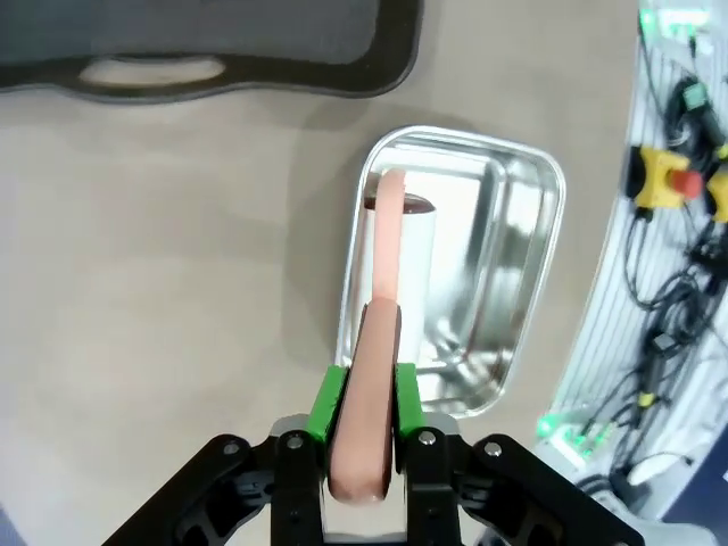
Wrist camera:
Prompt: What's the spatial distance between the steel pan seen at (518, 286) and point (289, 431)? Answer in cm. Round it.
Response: 21 centimetres

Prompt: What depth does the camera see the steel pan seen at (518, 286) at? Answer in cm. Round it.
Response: 27 centimetres

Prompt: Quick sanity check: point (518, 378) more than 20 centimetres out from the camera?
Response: yes

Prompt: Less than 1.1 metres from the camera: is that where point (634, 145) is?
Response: yes

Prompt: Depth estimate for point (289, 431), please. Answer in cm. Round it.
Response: 11 centimetres

